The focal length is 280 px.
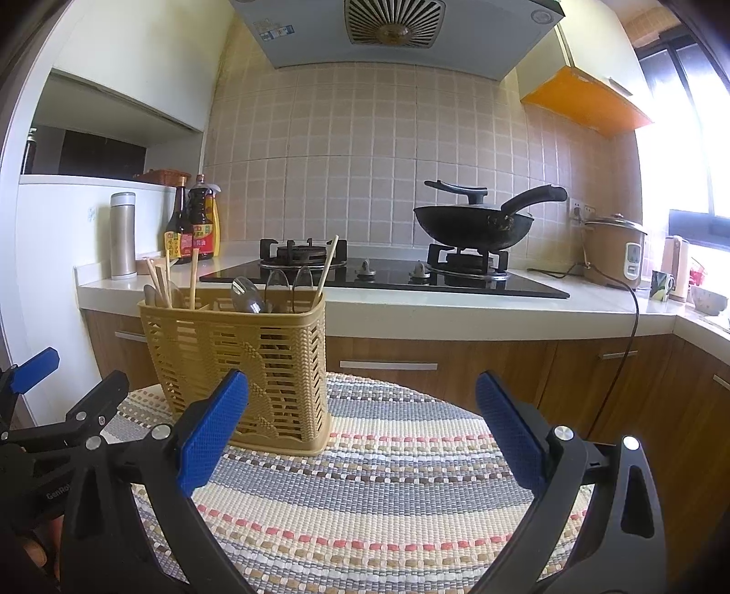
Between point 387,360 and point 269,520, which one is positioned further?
point 387,360

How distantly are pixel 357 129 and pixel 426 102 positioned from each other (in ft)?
0.908

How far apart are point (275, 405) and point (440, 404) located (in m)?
0.194

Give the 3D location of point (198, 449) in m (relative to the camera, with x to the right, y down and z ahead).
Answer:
(-0.050, 0.046, 0.064)

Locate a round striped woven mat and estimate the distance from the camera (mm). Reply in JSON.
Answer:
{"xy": [379, 494], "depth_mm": 191}

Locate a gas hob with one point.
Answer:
[379, 274]

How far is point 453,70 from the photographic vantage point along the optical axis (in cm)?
76.6

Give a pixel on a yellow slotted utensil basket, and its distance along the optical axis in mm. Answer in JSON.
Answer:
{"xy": [247, 361], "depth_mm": 205}

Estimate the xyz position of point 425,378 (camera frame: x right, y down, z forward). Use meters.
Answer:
(0.092, 0.122, 0.403)

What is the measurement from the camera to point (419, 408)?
30.7 cm

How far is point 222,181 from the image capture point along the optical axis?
892 mm

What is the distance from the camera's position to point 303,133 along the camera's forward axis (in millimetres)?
851

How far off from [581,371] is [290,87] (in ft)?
3.989

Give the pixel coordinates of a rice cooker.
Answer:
(616,249)

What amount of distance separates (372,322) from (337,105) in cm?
84.9

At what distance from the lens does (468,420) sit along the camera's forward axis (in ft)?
0.912

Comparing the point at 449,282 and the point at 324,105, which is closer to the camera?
the point at 449,282

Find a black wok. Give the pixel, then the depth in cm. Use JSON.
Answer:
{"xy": [475, 224], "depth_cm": 54.3}

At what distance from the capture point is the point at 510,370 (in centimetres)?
40.6

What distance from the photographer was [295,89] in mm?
806

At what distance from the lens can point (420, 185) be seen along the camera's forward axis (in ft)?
2.912

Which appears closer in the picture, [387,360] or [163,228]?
[387,360]
